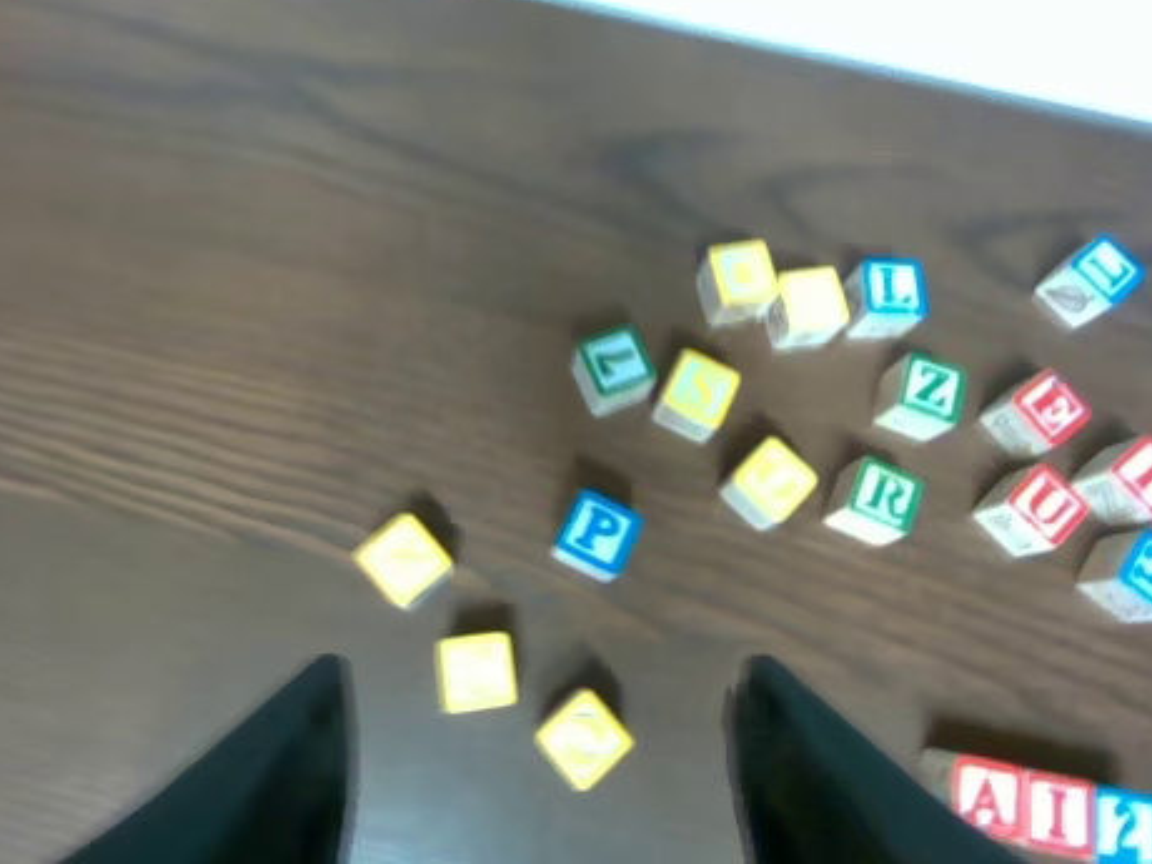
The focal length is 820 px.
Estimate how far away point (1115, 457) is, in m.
0.391
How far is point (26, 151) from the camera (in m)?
0.444
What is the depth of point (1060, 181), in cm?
46.6
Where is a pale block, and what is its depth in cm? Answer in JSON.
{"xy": [807, 316], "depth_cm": 40.0}
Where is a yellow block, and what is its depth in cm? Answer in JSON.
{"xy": [399, 554], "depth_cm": 35.7}
